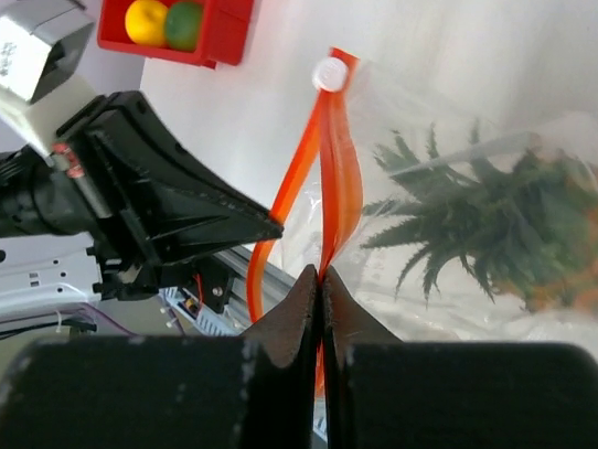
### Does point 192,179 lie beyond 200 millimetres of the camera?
Yes.

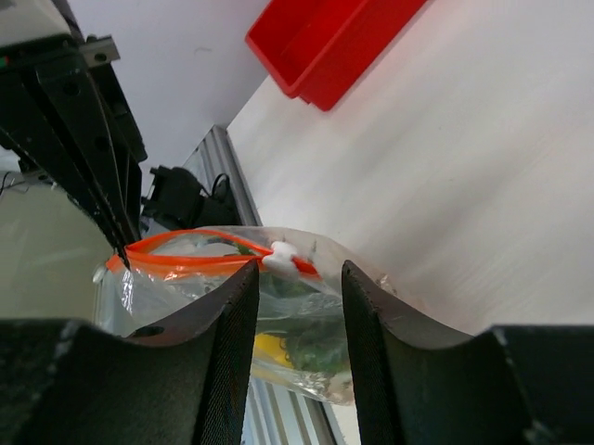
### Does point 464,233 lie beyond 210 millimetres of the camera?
Yes.

